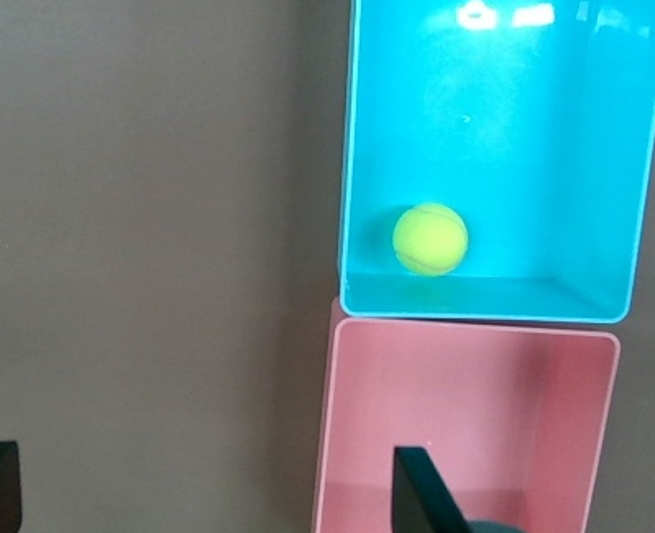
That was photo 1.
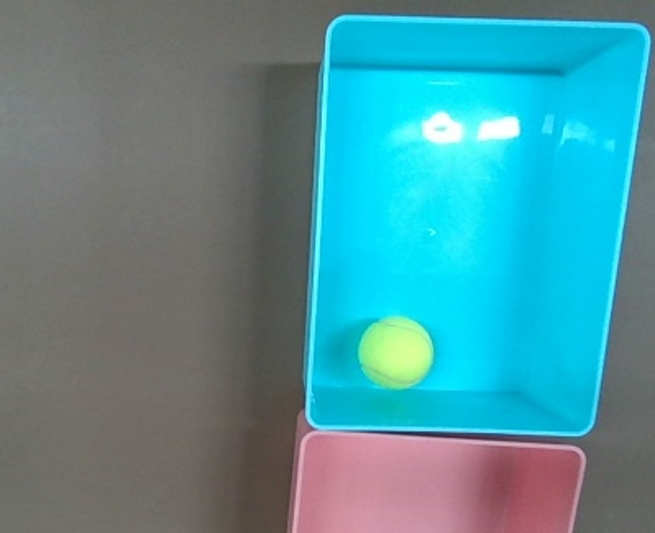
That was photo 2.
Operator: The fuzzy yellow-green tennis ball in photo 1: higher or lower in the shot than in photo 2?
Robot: higher
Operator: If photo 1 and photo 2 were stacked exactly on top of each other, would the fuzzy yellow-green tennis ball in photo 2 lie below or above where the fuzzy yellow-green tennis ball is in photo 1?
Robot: below
